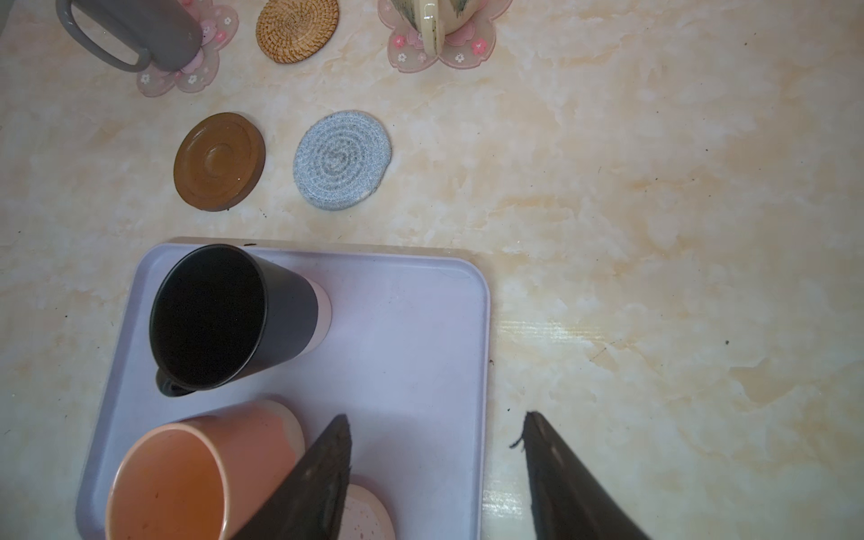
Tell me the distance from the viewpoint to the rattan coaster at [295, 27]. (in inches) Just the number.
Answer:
14.4
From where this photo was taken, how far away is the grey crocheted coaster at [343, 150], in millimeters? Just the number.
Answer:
320
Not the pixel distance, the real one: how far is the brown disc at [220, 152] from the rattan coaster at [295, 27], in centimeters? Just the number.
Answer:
16.8
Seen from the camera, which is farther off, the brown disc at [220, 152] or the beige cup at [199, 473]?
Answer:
brown disc
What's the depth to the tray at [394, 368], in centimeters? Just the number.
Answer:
27.3
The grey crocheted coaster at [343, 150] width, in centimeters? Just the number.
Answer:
10.8
